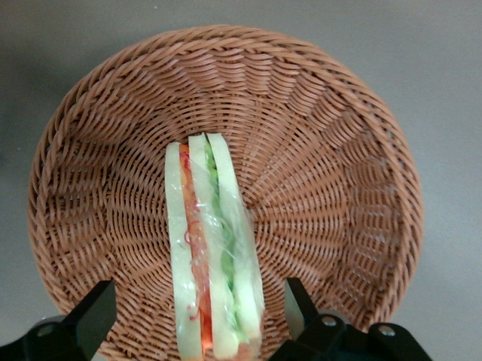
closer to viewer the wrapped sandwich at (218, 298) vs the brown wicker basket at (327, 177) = the wrapped sandwich
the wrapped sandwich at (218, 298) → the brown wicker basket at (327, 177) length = 137 millimeters
